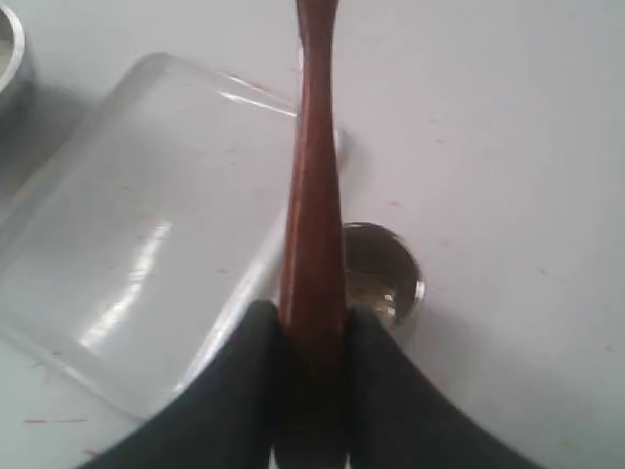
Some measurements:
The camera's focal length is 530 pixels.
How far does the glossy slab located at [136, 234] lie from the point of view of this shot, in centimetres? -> 41.3 centimetres
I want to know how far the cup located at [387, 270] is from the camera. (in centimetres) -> 33.9 centimetres
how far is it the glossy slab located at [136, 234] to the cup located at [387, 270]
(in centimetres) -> 20.0 centimetres
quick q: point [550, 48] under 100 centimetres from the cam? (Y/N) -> Y
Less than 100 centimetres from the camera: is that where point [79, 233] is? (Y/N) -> Y
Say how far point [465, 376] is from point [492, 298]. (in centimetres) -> 5.9 centimetres
